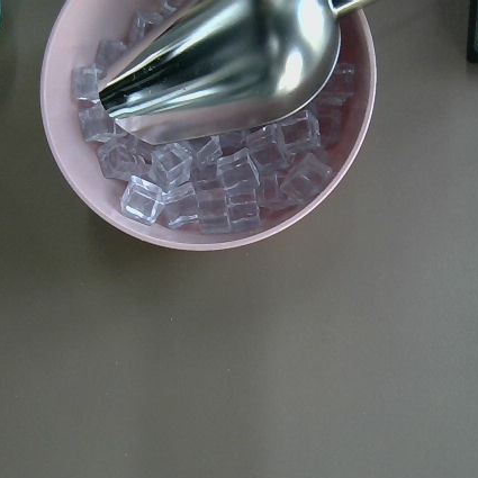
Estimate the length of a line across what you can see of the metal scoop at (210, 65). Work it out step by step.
Real span ≈ 15.6 cm
Opposite edges: (100, 83), (339, 46)
Span in the image = √((339 − 100)² + (83 − 46)²) = 242 px
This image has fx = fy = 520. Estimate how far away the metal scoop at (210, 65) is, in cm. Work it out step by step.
Distance from the camera = focal length × real span ÷ span in the image = 520 × 15.6 ÷ 242 = 33.5 cm
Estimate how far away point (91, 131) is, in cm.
35.5
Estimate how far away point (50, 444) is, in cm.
40.6
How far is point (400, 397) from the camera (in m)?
0.388
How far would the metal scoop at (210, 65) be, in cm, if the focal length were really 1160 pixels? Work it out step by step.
Distance from the camera = focal length × real span ÷ span in the image = 1160 × 15.6 ÷ 242 = 74.8 cm
